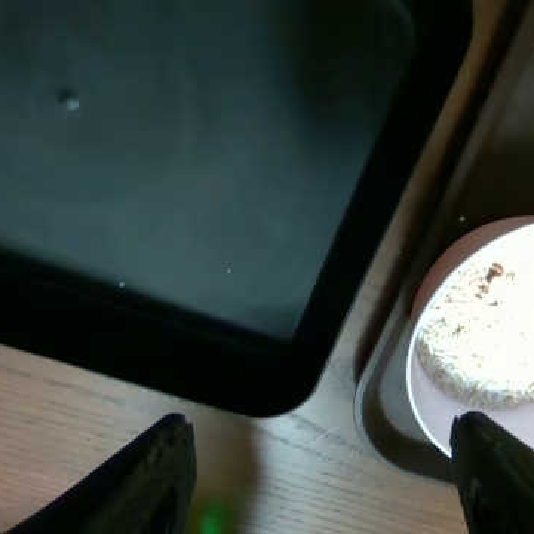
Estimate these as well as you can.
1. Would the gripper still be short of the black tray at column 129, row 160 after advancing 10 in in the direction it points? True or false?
False
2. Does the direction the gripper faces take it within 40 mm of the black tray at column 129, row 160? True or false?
False
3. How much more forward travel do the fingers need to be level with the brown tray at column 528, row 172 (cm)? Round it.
14 cm
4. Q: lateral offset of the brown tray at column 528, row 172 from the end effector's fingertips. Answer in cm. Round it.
Right 9 cm
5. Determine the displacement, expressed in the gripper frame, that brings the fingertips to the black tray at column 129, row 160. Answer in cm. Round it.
Left 8 cm / up 2 cm / forward 13 cm
